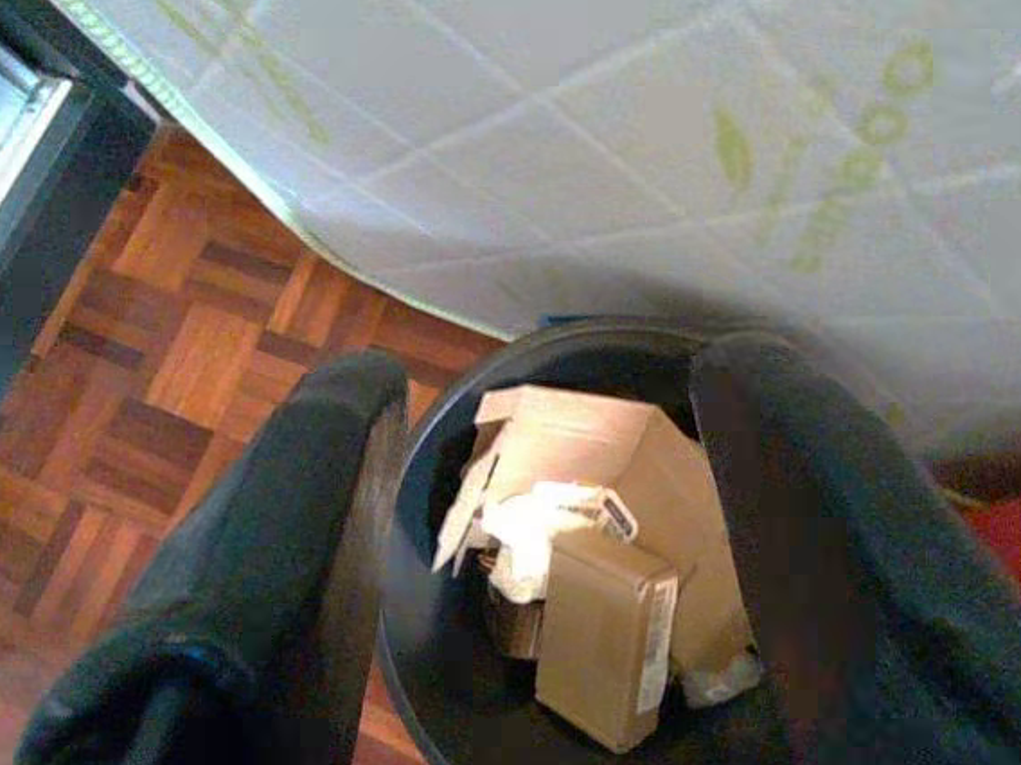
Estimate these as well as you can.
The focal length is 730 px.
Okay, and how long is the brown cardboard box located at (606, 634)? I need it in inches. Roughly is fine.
5 in
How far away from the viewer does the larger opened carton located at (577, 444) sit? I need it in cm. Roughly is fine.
49 cm
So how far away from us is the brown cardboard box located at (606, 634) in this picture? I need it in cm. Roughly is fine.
48 cm
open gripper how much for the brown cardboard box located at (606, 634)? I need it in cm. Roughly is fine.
9 cm
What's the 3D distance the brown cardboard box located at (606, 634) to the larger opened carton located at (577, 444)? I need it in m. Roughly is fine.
0.13 m
